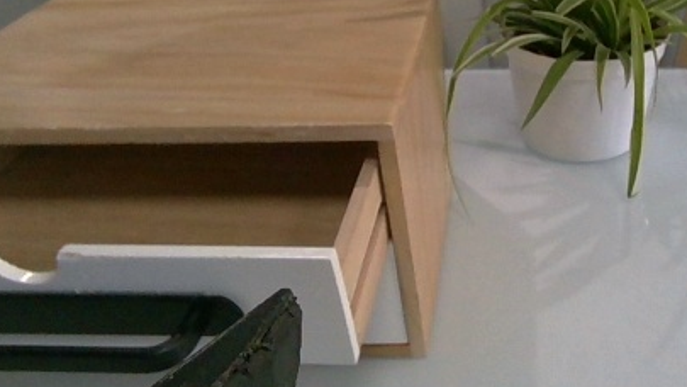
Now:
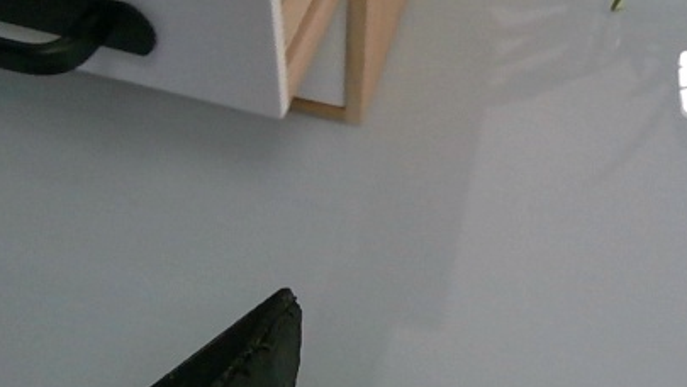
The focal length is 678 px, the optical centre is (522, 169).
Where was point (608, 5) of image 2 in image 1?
[624, 194]
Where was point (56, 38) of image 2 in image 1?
[168, 338]
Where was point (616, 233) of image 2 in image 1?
out of view
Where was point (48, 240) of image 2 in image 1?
out of view
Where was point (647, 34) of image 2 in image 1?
[666, 209]
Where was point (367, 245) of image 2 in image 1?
out of view
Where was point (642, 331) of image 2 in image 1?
out of view
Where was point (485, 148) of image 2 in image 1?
[543, 350]
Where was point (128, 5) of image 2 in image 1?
[220, 298]
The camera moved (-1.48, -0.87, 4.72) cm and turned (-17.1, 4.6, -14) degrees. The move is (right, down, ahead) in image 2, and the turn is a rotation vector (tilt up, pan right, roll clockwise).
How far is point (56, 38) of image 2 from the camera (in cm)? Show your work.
Match in image 1: (168, 338)
Lens distortion: small
With the camera's turn undone = (168, 338) rotated by (17.1, -4.6, 14) degrees = (93, 37)
Disparity in x = 93 - 56 = 37 px
Pixels from centre = 93 - 522 = -429 px
Depth = (focal length * move right - pixels from centre * move ahead) / disparity = (678 * (-1.48) - (-429) * 4.72) / 37 = (-1003.44 - (-2024.88)) / 37 = 1021.44 / 37 = 27.6 cm
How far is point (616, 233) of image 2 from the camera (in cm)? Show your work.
Match in image 1: out of view, so can't triangulate
Depth ≈ 48.7 cm
